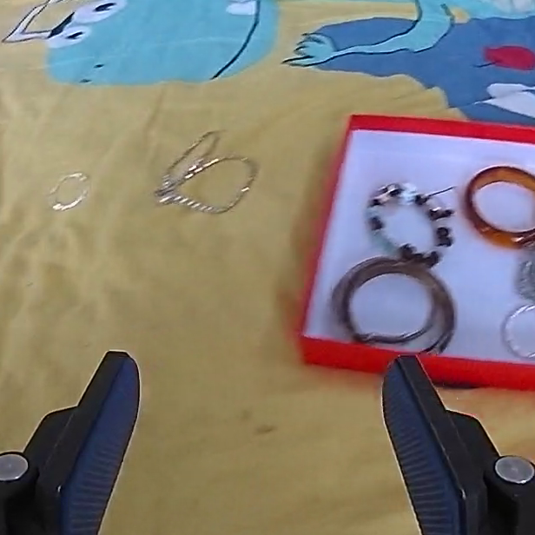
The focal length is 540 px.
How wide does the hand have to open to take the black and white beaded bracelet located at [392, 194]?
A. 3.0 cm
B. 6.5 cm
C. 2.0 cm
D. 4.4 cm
B
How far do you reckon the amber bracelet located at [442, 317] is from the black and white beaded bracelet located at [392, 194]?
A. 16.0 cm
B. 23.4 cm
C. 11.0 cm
C
